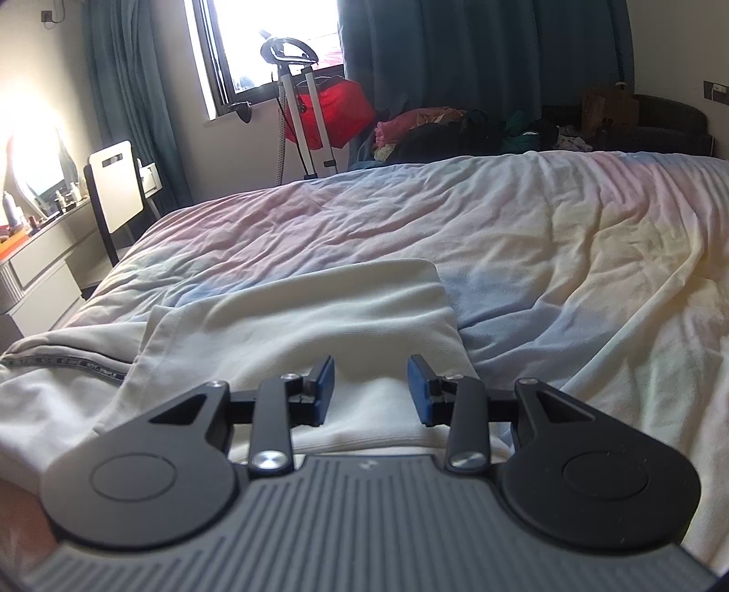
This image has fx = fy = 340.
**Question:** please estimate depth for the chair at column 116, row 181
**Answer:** 116.0 centimeters

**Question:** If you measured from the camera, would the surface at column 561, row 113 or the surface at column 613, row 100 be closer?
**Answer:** the surface at column 613, row 100

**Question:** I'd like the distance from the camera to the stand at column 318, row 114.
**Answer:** 119.2 centimeters

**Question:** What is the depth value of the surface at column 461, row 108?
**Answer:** 142.2 centimeters

